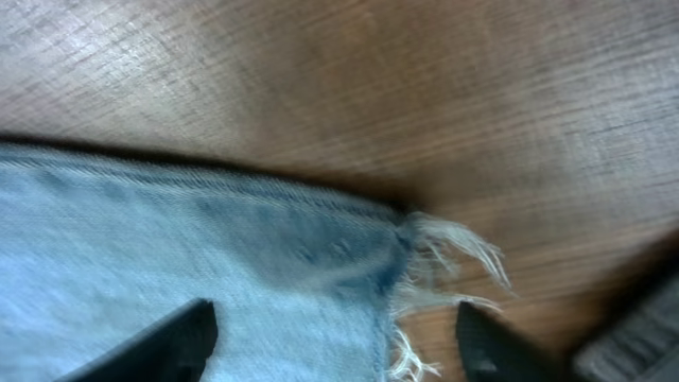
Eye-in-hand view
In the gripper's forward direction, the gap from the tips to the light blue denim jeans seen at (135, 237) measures 0.016 metres.
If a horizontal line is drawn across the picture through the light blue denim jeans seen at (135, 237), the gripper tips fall below it.
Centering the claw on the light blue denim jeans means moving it 0.061 metres to the left and 0.015 metres up.
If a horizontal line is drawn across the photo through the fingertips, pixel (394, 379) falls below it.
